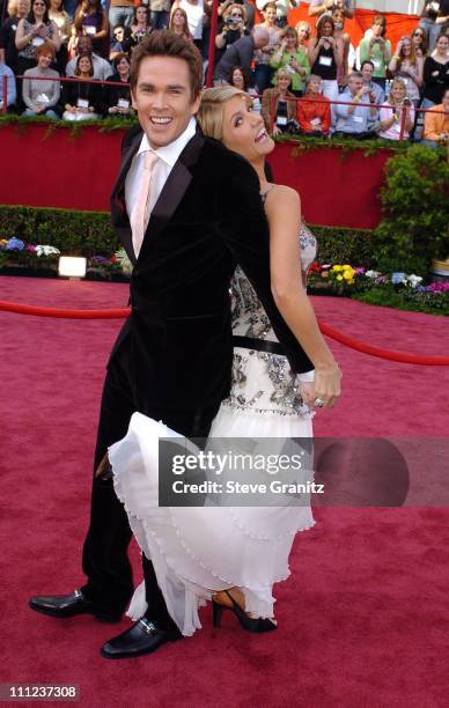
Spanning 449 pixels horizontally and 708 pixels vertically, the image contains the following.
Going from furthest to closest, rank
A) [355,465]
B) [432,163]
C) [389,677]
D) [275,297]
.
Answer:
[432,163] > [355,465] > [389,677] > [275,297]

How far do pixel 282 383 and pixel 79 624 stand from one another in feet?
3.83

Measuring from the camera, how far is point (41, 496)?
423 centimetres

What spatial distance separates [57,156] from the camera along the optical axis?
12172 millimetres

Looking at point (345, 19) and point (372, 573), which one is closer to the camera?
point (372, 573)

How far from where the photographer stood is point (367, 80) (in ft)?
41.2

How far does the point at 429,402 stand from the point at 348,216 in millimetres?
6273

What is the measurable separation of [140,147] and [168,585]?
1375 mm

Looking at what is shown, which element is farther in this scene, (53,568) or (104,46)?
(104,46)

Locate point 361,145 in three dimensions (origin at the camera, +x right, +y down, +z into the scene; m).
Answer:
(1.85, -2.82, 11.98)

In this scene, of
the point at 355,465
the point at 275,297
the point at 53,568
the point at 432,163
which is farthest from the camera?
the point at 432,163

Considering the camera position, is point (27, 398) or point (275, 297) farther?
point (27, 398)

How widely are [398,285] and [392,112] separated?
8.53 feet

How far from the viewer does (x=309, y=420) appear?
9.38 feet

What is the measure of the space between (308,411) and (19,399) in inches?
137

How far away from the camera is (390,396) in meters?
6.62

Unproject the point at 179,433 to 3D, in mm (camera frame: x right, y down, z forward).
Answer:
(-135, 240, 2678)

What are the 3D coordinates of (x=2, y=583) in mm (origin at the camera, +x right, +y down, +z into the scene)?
(-838, 868, 3350)

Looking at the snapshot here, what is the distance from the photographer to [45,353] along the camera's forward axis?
717cm

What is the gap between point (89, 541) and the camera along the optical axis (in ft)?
10.0

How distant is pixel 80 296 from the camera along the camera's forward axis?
1002 cm

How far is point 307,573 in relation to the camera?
3643mm

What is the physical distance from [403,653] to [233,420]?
3.50ft
